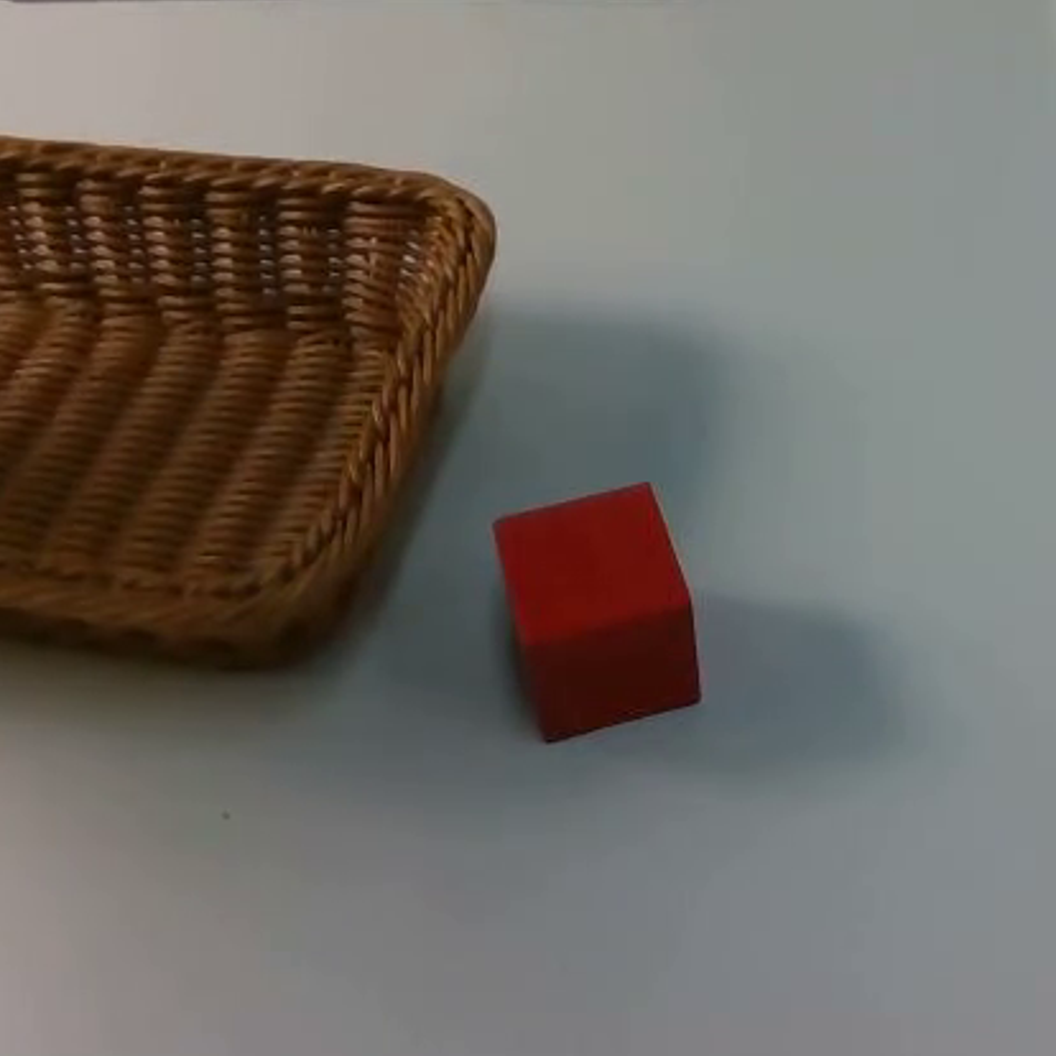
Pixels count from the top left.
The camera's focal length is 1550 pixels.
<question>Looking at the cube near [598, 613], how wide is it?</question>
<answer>52 millimetres</answer>
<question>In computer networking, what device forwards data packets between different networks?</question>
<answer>A router</answer>
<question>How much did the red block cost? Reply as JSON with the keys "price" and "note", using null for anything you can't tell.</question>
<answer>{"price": null, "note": "The price can't be told from the photo."}</answer>
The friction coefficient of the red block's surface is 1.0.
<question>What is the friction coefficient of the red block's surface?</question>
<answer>The friction coefficient of the red block's surface is 1.0.</answer>
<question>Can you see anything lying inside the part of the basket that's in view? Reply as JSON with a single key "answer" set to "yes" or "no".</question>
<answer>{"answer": "no"}</answer>
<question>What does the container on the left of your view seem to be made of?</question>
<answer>Woven wicker or rattan</answer>
